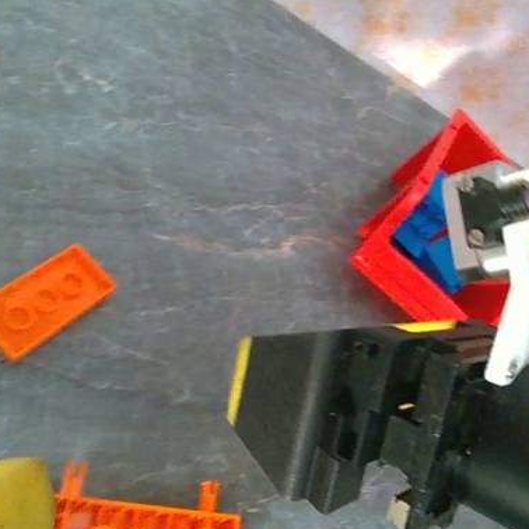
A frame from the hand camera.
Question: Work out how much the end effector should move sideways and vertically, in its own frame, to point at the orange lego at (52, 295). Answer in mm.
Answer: 135 mm left, then 56 mm down

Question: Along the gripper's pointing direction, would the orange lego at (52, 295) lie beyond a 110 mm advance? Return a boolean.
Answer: True

